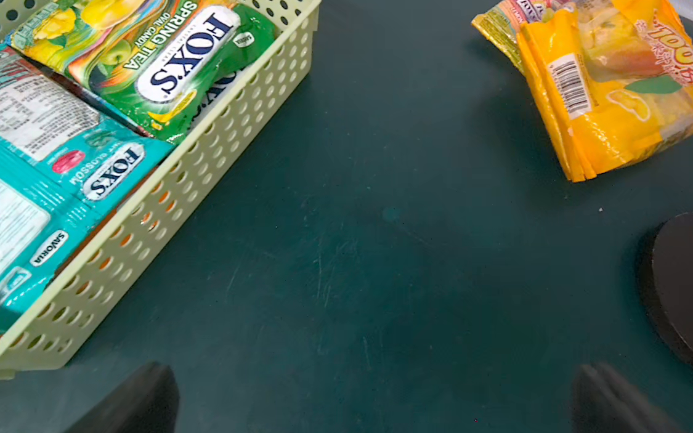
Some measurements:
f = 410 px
camera to the spot at [309, 169] distance pls
Somewhere near 342 mm.
Where along the depth axis is the spot at [111, 353], counting from the camera?
Somewhere near 284 mm.
What's the distance to the spot at [169, 67] from the camera position?
Depth: 307 mm.
Is the spot at [158, 372] farther from the camera than the spot at [232, 224], or is it the other way around?
The spot at [232, 224], I'd say.
